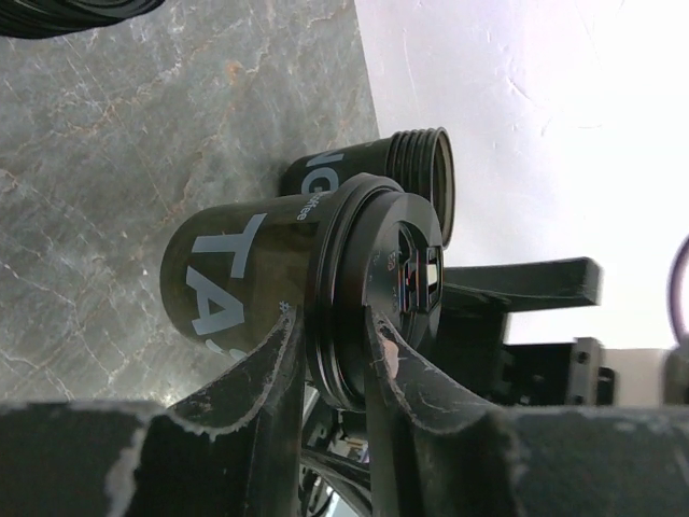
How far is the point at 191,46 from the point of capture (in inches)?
10.87

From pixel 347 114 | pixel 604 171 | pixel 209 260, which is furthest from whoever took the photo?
pixel 604 171

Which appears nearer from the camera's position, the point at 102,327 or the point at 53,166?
the point at 53,166

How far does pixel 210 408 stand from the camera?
73 millimetres

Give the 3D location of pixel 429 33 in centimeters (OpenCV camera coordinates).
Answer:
(9.7, -25.9, 53.6)

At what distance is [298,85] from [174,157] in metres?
0.17

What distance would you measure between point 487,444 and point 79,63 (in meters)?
0.24

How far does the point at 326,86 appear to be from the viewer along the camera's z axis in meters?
0.45

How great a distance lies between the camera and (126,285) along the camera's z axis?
235 mm

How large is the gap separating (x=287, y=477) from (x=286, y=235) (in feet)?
0.28

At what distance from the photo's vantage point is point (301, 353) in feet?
0.39

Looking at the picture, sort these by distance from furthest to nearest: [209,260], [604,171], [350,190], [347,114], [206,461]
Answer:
[604,171], [347,114], [209,260], [350,190], [206,461]

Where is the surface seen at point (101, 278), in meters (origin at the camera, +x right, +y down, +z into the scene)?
(-0.117, 0.010, 0.222)

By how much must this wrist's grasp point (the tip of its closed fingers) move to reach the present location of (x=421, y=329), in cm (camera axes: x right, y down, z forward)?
(3.5, 1.0, 4.5)

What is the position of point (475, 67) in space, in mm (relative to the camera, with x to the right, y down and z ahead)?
(152, -222, 540)

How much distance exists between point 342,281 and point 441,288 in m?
0.08

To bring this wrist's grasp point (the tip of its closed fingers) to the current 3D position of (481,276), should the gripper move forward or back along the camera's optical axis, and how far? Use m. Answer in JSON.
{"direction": "forward", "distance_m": 0.082}

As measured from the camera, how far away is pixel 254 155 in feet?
1.10

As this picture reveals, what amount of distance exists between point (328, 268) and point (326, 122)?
33.1 centimetres

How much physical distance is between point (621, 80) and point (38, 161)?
1.783 feet

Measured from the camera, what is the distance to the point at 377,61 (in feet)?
1.86

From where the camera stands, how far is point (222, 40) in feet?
0.99

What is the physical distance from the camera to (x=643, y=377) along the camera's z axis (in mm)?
192

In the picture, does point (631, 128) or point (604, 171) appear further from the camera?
point (604, 171)

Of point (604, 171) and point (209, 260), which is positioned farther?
point (604, 171)

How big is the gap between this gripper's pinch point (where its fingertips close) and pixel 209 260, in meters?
0.06

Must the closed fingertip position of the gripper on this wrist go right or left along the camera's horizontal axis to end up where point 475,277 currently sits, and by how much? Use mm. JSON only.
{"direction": "right", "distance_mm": 68}
